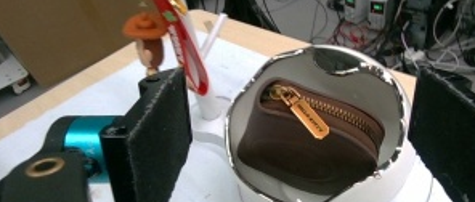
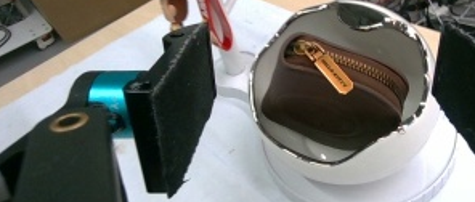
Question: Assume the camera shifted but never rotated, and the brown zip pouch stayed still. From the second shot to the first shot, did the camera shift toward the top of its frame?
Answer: yes

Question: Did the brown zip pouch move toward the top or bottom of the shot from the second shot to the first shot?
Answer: bottom

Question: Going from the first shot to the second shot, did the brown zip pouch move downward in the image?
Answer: no

